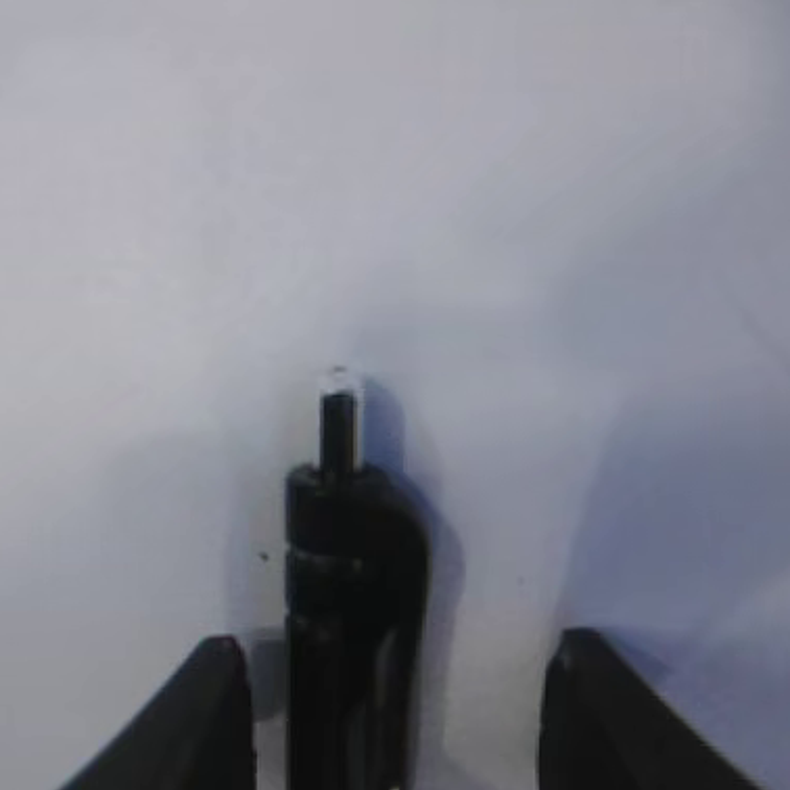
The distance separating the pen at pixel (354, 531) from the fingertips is 20 mm.
